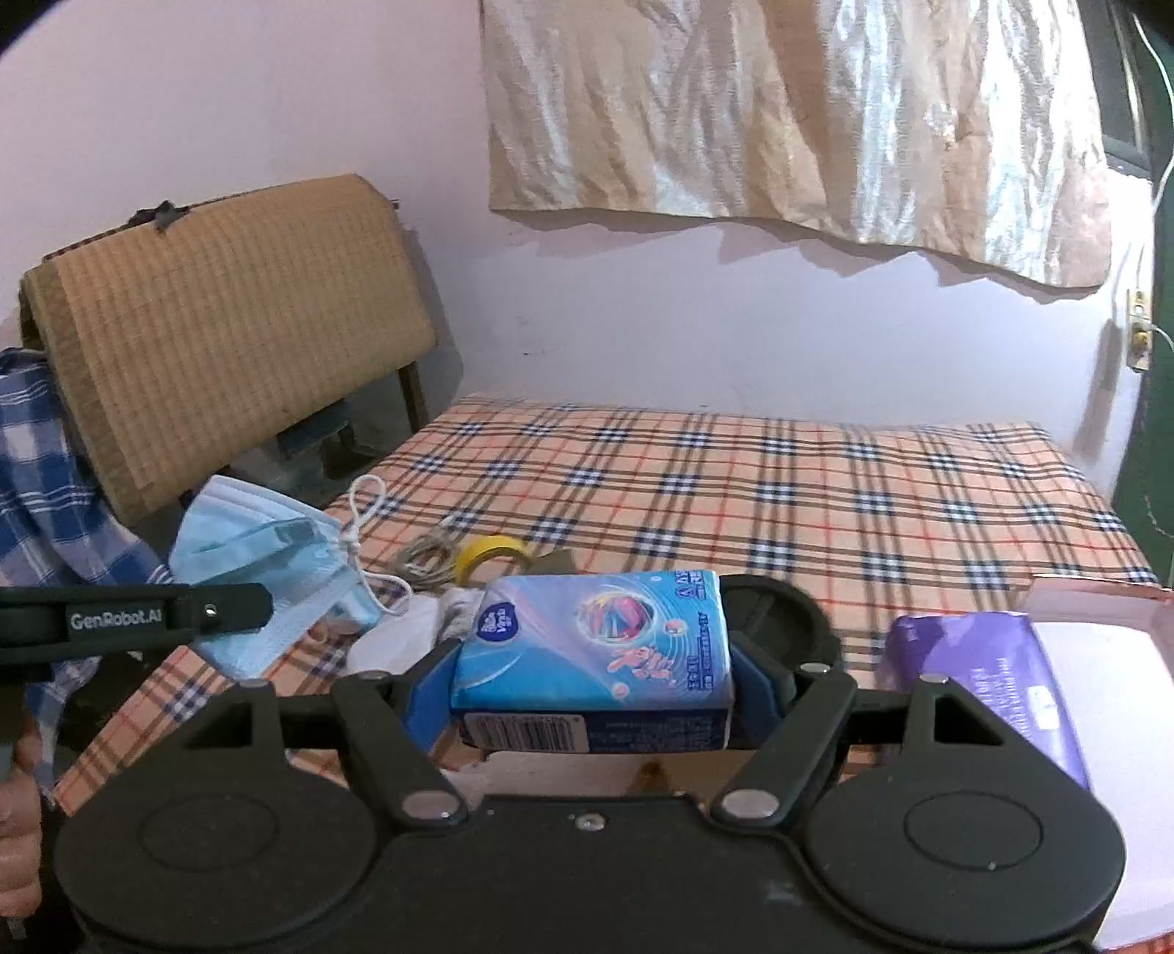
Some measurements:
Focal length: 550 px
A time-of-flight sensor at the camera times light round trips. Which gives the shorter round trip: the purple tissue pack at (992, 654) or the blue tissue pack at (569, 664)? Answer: the blue tissue pack
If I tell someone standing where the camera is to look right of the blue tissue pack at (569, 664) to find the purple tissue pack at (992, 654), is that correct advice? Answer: yes
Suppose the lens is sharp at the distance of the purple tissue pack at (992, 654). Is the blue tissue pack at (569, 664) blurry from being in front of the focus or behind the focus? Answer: in front of the focus
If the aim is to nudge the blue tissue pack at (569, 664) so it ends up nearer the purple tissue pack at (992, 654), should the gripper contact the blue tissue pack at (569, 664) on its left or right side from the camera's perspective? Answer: left
